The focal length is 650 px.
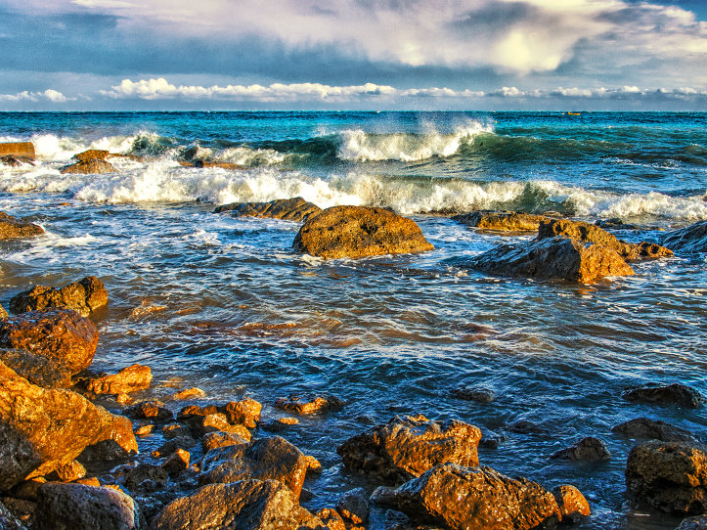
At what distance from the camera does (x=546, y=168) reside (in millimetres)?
19637

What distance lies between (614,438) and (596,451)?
11.7 inches

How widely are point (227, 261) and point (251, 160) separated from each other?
16.9m

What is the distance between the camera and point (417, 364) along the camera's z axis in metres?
4.72

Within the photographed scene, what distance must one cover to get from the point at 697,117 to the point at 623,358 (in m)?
65.4

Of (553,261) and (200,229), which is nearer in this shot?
(553,261)

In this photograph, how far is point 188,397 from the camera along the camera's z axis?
13.8ft

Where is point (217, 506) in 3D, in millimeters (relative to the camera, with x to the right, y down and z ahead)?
(-522, 926, 2500)

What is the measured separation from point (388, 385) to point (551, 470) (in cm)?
137

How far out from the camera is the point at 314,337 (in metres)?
5.31

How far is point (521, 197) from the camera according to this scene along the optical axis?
1514cm

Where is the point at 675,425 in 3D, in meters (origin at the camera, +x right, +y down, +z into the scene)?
(1.86, 0.93, 3.73)

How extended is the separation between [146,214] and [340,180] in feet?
16.8

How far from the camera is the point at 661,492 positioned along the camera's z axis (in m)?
2.93

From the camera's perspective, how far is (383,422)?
12.5 feet

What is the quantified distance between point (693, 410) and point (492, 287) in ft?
10.0

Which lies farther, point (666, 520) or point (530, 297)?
point (530, 297)

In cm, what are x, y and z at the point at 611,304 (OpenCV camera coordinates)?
(249, 38, 624)

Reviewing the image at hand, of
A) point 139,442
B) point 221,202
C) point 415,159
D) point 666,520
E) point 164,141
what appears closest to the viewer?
point 666,520

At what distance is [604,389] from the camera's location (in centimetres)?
425

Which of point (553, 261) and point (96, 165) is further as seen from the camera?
point (96, 165)

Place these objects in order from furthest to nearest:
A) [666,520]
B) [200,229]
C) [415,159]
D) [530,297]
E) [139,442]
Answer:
[415,159], [200,229], [530,297], [139,442], [666,520]

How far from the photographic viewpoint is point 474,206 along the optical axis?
14.5 meters
